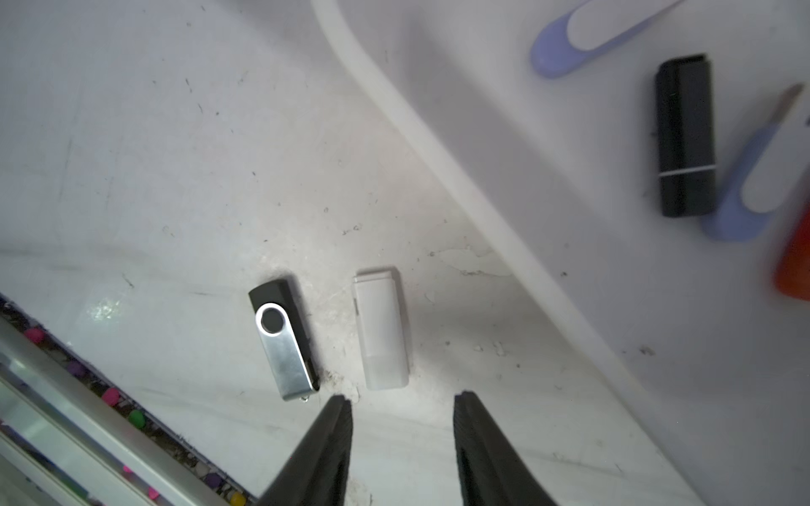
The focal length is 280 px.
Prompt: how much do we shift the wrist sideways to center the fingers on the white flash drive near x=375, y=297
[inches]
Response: Left 0.5 inches

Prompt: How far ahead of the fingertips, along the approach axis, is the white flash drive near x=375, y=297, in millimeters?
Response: Roughly 45 millimeters

